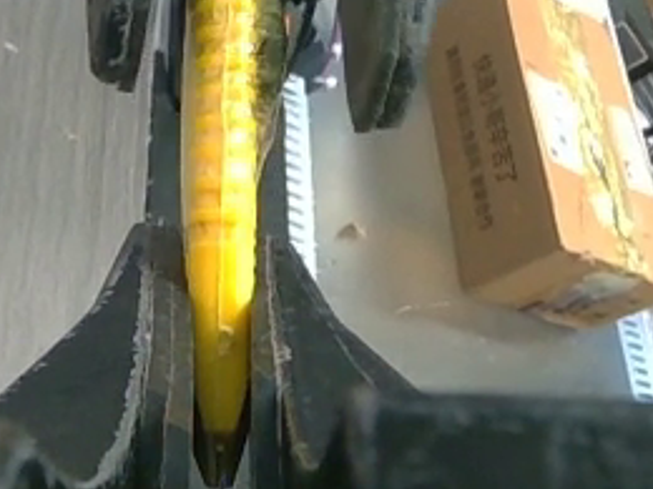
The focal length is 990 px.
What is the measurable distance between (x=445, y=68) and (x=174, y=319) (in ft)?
2.354

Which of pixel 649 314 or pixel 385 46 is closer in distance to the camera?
pixel 385 46

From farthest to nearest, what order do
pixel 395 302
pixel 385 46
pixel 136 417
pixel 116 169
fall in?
1. pixel 395 302
2. pixel 116 169
3. pixel 385 46
4. pixel 136 417

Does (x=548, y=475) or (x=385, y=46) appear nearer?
(x=548, y=475)

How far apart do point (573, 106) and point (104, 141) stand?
381 mm

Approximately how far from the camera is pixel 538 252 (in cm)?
69.8

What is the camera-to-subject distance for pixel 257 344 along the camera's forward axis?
0.101m

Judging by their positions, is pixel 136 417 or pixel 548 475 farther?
pixel 136 417

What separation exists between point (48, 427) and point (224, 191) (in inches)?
1.90

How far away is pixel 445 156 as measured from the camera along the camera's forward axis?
0.781 metres

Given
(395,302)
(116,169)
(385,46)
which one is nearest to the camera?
(385,46)

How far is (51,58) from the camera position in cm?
56.8

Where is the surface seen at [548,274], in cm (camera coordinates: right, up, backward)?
(15.5, -1.9, -72.0)

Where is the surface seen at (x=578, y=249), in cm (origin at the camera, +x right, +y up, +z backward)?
(17.0, -0.2, -69.1)

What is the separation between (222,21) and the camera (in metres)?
0.121

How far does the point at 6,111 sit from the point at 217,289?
45.7cm

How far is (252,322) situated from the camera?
0.111 meters

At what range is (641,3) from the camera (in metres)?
3.209

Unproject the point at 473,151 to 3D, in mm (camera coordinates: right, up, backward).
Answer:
(110, 72, -760)

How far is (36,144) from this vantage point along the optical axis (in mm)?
539

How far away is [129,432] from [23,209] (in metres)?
0.471

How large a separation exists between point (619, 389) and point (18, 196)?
1.718ft

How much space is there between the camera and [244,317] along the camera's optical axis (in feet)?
0.380
